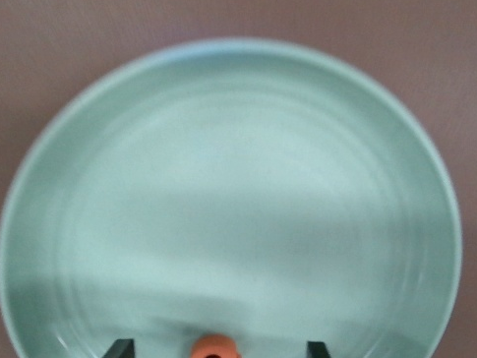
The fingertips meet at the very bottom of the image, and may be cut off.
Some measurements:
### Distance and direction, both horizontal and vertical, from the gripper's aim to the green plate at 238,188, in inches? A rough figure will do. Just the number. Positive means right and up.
[0, 3]

